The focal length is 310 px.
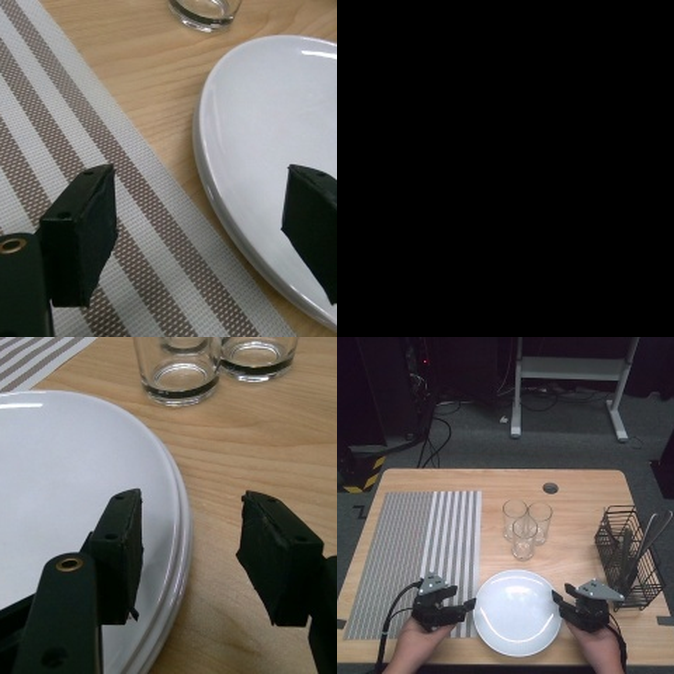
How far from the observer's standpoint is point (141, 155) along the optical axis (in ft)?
0.545

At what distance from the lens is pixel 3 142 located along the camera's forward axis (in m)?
0.151

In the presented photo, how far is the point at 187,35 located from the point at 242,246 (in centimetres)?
17.2

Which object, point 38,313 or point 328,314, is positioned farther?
point 328,314

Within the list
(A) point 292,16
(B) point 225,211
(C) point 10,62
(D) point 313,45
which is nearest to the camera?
(B) point 225,211

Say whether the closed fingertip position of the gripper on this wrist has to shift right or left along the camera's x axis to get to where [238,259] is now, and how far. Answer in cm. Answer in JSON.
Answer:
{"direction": "right", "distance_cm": 2.2}

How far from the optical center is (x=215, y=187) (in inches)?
5.51

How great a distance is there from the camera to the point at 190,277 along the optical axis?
0.451 ft

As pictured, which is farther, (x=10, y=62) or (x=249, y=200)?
(x=10, y=62)

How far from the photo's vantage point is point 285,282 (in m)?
0.124

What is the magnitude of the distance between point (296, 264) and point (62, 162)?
12.1 centimetres

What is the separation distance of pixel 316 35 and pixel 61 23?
228mm

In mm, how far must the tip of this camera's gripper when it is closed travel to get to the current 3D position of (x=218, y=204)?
30

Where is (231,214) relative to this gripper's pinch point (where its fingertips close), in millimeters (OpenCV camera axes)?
(16, 13, 22)

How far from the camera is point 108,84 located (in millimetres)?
188

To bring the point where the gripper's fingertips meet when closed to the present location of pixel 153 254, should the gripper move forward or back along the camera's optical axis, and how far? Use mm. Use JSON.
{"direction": "forward", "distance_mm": 27}

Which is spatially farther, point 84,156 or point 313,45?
point 313,45

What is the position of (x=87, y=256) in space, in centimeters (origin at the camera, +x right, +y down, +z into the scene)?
(-1.9, 2.1, 7.3)

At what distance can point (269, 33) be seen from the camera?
0.871 feet

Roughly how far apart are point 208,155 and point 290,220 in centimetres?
6.2

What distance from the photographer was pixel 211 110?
169 millimetres

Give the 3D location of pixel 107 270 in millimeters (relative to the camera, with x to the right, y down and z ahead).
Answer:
(-26, 44, 131)

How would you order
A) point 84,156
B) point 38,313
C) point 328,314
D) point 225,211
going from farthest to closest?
point 84,156
point 225,211
point 328,314
point 38,313

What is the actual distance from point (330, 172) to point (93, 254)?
16.7 centimetres

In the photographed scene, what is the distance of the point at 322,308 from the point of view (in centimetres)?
11.6

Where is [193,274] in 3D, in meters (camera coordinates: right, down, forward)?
(0.011, 0.048, 0.138)

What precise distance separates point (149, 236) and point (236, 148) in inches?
2.79
